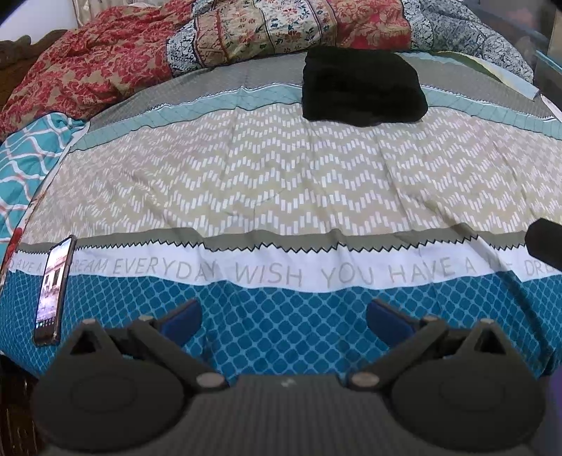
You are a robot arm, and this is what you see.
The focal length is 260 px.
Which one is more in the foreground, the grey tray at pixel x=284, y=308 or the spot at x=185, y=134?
not in frame

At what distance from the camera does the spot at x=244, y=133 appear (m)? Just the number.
0.349

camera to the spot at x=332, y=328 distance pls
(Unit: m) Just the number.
0.189

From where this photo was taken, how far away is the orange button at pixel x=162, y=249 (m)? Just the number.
no orange button in this image

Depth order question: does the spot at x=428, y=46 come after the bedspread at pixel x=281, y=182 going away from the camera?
yes

